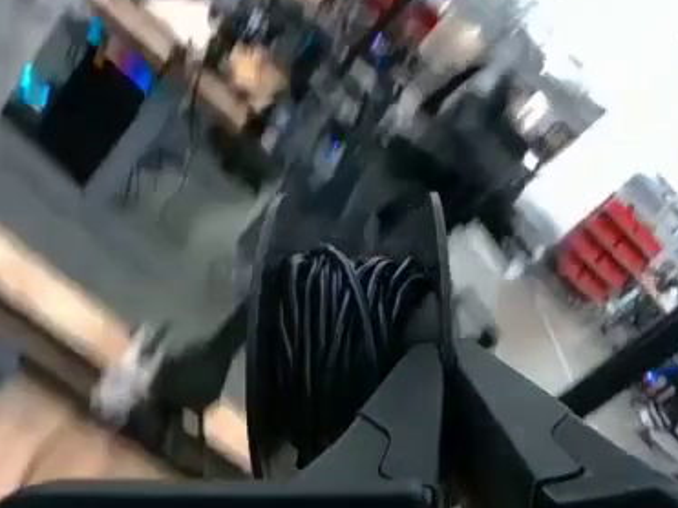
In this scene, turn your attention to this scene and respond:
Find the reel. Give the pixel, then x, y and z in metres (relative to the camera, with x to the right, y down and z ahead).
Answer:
[329, 353], at (-0.002, 0.019, 0.116)

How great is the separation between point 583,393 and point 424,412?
0.694m

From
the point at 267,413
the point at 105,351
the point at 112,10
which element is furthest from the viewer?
the point at 112,10

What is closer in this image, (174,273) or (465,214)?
(465,214)

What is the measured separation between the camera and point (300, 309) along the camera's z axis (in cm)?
12.0

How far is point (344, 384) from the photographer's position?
0.115 metres

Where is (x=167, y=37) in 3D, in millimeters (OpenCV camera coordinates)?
(-588, -746, 2092)

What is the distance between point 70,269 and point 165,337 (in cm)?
137.1

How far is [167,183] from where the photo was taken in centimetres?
288.0

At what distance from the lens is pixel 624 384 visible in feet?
2.189

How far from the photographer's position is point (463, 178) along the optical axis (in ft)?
1.098

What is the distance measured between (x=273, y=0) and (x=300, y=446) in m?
3.163

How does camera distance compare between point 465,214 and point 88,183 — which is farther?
point 88,183

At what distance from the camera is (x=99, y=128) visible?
7.625ft

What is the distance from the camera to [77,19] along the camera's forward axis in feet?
7.437

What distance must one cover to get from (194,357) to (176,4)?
204.6 cm

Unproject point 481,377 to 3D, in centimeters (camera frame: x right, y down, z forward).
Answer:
(2.1, 1.8, 8.4)

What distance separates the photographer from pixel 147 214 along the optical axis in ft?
8.700
